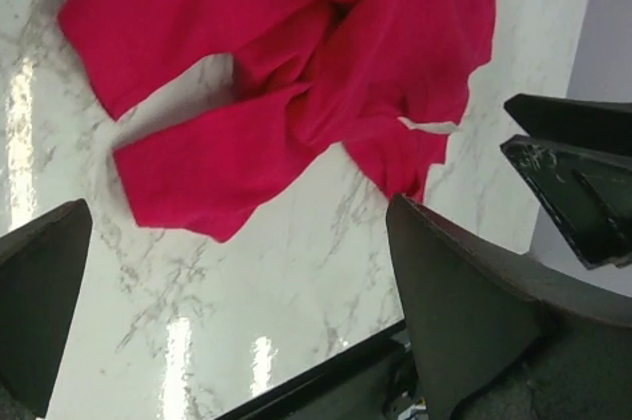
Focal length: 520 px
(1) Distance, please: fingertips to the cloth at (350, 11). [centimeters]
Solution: 21
